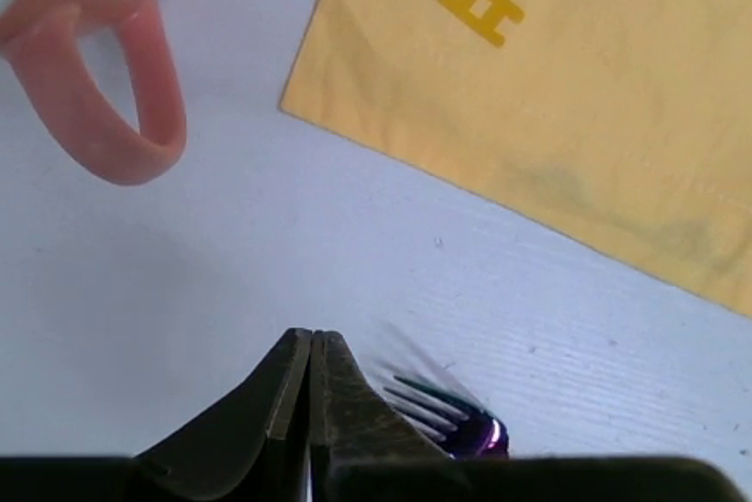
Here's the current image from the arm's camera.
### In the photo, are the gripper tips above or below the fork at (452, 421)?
above

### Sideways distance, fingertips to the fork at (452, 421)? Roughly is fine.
right: 48 millimetres

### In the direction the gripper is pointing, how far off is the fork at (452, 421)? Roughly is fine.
28 millimetres

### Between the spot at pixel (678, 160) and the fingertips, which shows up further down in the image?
the fingertips

